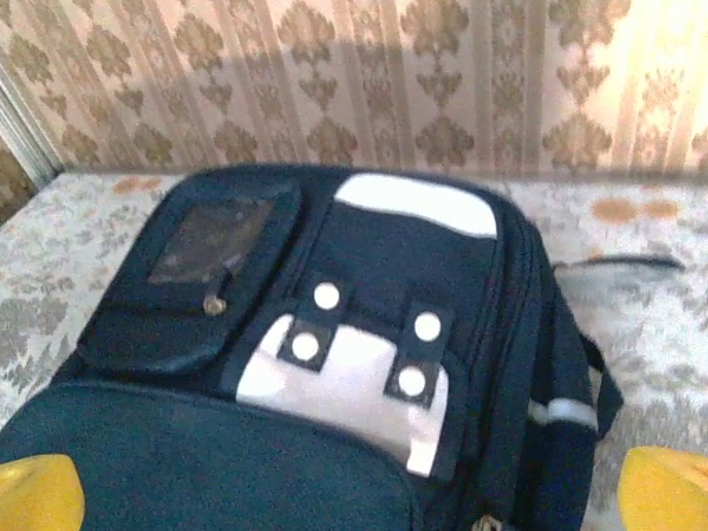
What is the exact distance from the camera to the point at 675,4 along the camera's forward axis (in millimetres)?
468

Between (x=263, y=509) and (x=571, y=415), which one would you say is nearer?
(x=263, y=509)

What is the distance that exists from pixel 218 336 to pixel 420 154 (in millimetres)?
418

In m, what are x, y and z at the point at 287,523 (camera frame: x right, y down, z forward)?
(-0.029, 0.113, 0.234)

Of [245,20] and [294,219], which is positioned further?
[245,20]

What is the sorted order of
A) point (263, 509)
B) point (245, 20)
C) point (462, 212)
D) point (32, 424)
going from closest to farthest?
point (263, 509) → point (32, 424) → point (462, 212) → point (245, 20)

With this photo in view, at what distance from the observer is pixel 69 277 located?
0.61m

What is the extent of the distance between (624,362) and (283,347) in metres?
0.27

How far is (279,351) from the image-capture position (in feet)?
0.95

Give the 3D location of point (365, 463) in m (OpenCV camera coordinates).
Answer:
(0.005, 0.090, 0.244)

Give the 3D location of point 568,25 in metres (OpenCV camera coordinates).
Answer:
(0.199, -0.222, 0.504)

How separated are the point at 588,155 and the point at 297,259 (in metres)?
0.40

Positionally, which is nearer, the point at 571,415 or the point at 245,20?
the point at 571,415

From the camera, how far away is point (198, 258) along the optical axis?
1.198ft

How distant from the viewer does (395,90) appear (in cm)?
60.3

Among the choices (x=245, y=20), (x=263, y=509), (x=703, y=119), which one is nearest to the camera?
(x=263, y=509)

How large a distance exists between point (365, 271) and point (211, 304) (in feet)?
0.31

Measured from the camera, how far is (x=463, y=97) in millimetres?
584

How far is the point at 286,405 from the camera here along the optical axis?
0.27 metres

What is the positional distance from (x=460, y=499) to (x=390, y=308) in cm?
10.7

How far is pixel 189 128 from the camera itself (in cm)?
73.5

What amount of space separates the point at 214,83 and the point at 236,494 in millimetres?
555

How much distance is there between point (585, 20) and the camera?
1.631ft
